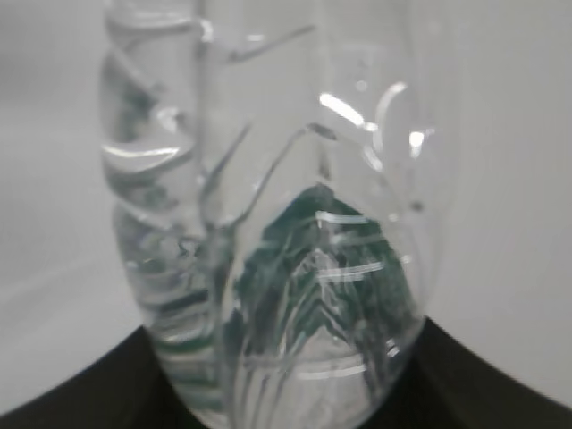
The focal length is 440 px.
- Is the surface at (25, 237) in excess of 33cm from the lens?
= nope
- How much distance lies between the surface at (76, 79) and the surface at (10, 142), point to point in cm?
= 5.1
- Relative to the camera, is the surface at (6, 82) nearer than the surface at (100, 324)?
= yep
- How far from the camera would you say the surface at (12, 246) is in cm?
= 20.8
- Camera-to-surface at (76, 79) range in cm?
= 23.3
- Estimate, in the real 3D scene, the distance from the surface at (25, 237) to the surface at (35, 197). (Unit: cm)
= 2.0
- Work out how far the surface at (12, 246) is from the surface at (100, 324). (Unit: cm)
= 8.3
